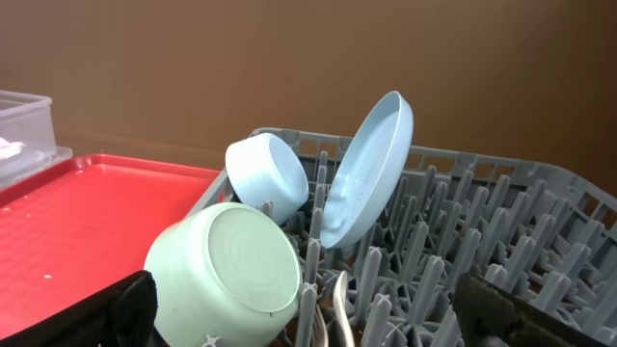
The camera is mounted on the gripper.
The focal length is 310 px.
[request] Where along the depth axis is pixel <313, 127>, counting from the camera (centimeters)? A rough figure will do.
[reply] Its depth is about 61cm.
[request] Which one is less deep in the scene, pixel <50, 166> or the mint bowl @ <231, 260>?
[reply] I'd say the mint bowl @ <231, 260>.
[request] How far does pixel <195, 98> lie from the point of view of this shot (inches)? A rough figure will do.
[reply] About 24in.
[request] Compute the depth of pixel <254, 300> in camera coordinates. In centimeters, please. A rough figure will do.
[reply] Roughly 20cm from the viewpoint.
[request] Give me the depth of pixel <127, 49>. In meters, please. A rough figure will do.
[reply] I'd estimate 0.60m.
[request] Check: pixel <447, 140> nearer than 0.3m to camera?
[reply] no
